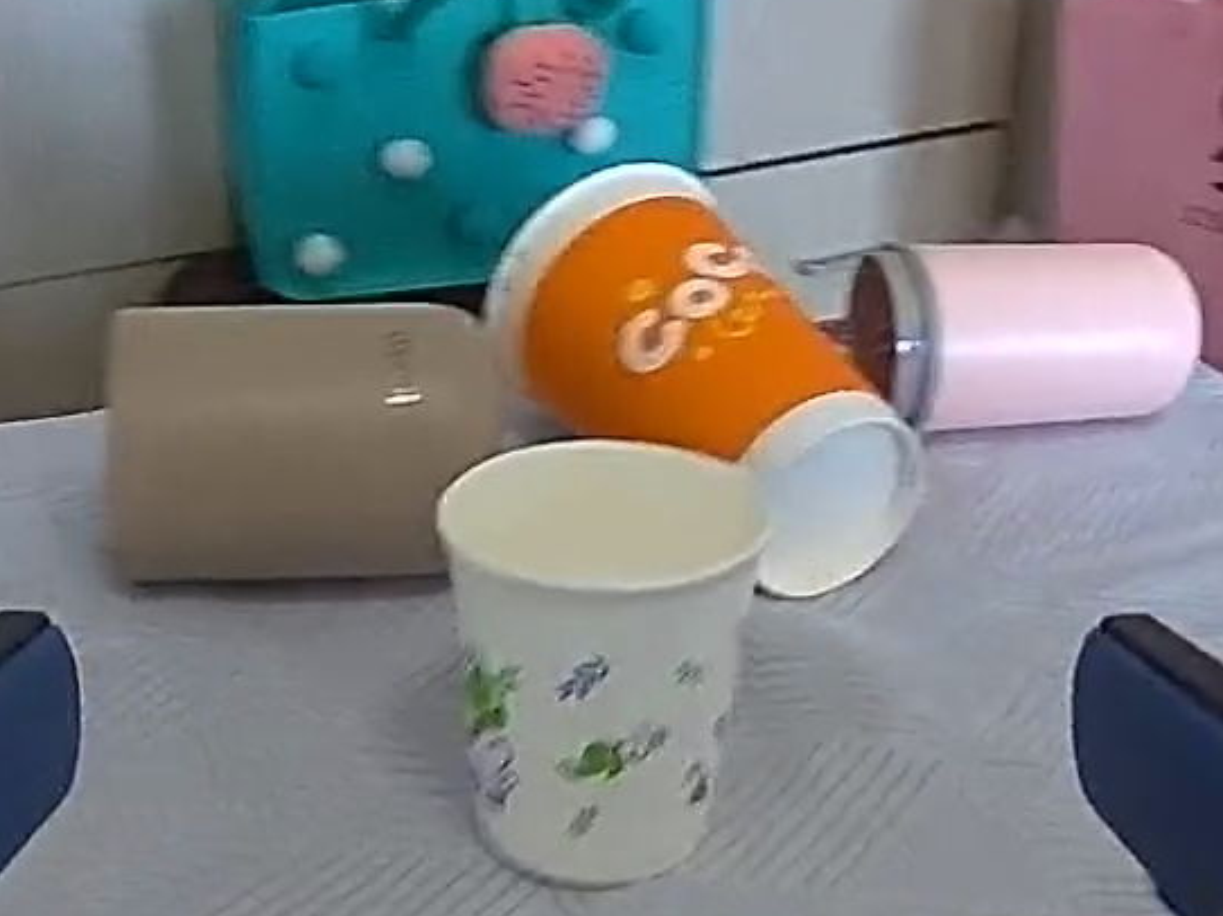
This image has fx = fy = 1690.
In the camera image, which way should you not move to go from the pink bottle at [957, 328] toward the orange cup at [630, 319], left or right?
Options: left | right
right

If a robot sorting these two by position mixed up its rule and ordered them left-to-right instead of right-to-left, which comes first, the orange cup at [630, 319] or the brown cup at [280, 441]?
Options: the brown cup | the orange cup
the brown cup

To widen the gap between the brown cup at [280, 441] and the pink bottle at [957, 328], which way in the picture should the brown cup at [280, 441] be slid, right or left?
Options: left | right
left

